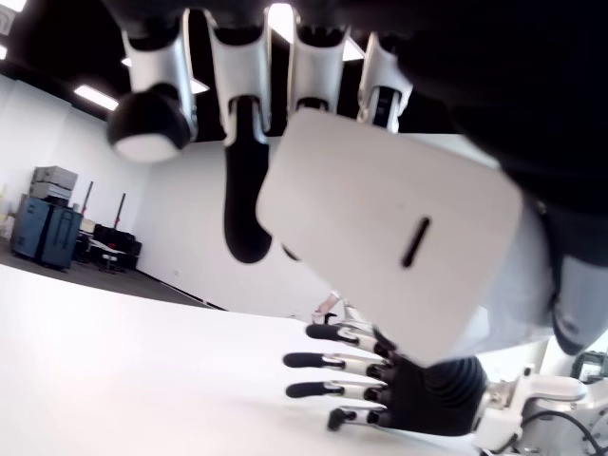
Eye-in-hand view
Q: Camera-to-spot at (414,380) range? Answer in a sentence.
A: From the lens, the spot at (414,380) is about 23.6 cm away.
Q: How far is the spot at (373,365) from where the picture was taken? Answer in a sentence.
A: Measured from the camera, the spot at (373,365) is 26.1 cm away.
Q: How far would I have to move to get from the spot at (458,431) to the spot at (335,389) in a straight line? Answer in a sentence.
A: A string stretched from the spot at (458,431) to the spot at (335,389) would measure 9.6 cm.
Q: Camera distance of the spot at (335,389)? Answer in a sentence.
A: The depth of the spot at (335,389) is 27.0 cm.
